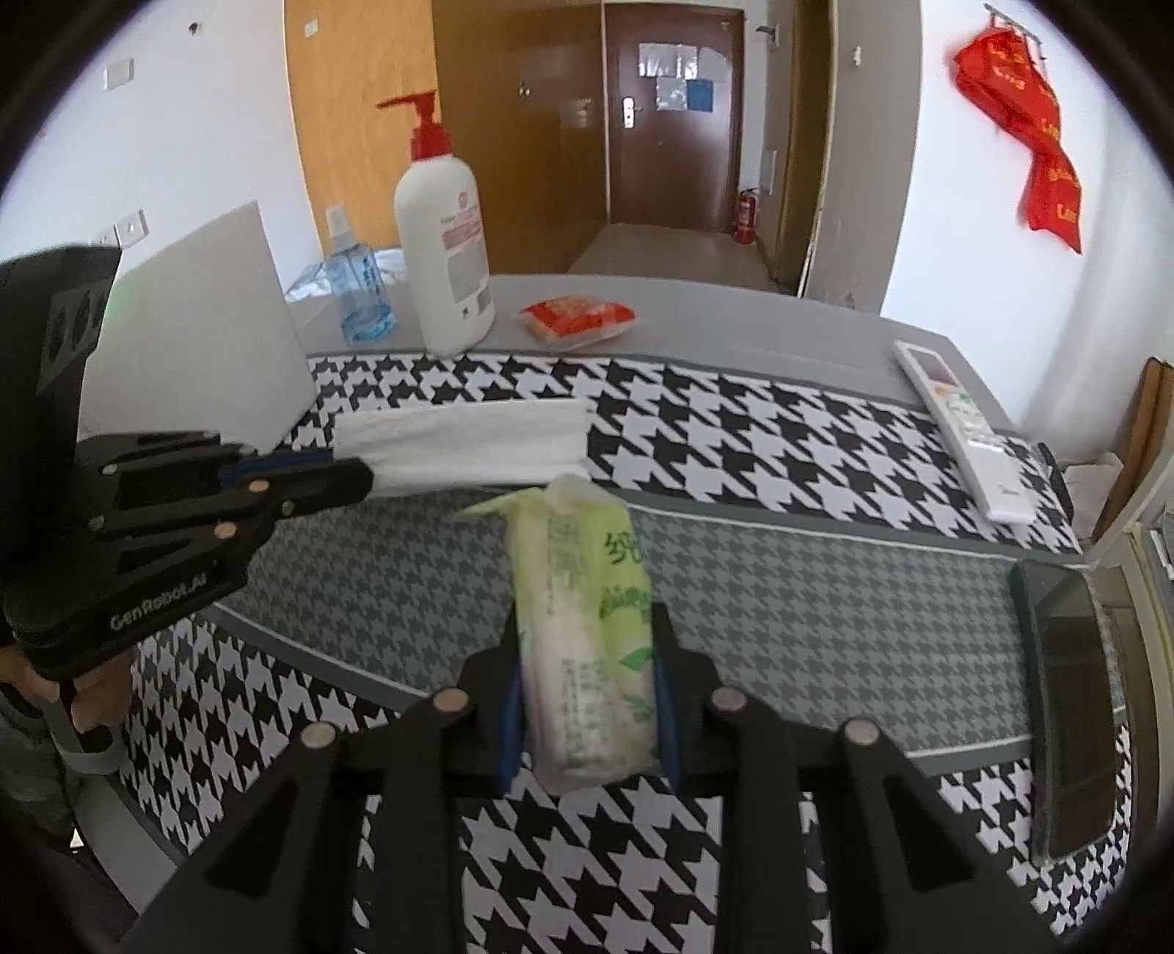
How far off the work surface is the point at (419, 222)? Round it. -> 11cm
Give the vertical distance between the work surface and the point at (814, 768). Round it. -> 8cm
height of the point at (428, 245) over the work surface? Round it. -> 9cm
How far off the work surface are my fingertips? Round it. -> 4cm
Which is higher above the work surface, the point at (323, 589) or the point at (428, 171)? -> the point at (428, 171)
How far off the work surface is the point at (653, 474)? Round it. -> 0cm
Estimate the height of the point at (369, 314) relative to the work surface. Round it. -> 2cm
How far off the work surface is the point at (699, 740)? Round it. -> 8cm
